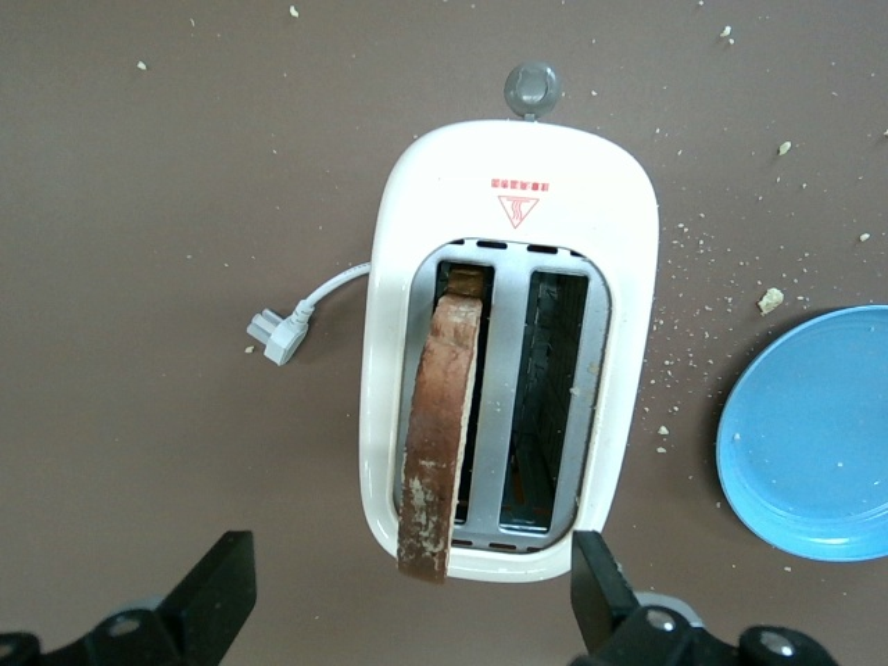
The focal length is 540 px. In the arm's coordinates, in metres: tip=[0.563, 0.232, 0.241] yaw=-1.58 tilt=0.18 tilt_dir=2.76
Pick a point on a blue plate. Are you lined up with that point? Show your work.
Blue plate: pixel (802, 429)
Where the gripper would land: (422, 503)
Offset right in the image: about 0.264 m
Offset up in the image: about -0.073 m, ignoring height (the point only appears above the landing spot because of the viewpoint)
Image right, in the arm's axes = (cos(yaw), sin(yaw)) = (cos(-1.58), sin(-1.58)) = (-0.009, -1.000)
Image up, in the arm's axes = (-sin(yaw), cos(yaw)) = (1.000, -0.009)
Move = offset right * image right + offset up * image up = 0.264 * (-0.009, -1.000) + (-0.073) * (1.000, -0.009) = (-0.075, -0.263) m
New position = tip + move = (0.563, 0.232) + (-0.075, -0.263) = (0.488, -0.031) m
Distance to move = sqrt((-0.075)^2 + (-0.263)^2) = 0.273 m
Lined up (within 0.02 m)? 0.273 >= 0.02, so no
